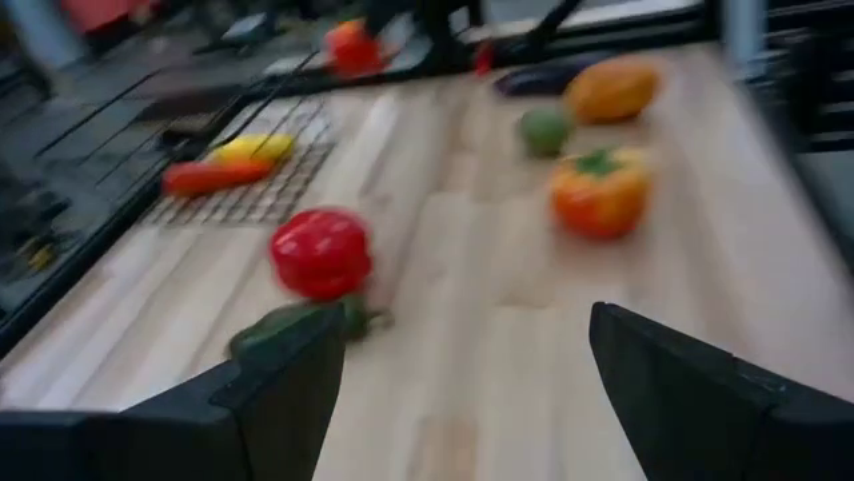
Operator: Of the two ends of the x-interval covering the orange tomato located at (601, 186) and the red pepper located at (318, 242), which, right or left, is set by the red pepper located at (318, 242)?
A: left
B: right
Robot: A: left
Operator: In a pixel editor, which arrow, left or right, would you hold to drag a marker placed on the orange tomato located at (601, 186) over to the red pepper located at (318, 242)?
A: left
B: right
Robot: A: left
